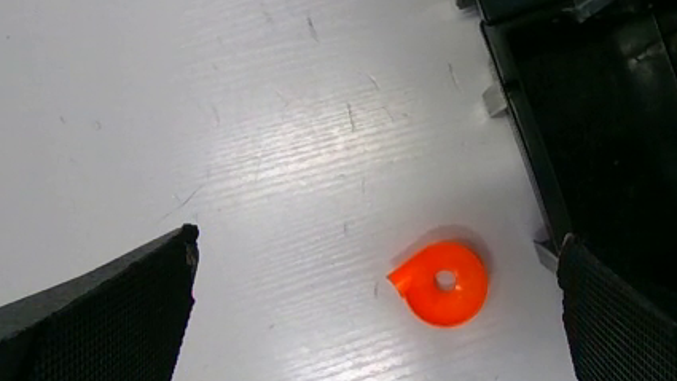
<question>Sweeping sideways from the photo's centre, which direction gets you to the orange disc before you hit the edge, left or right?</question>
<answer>Right</answer>
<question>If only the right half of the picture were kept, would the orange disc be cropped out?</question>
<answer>No</answer>
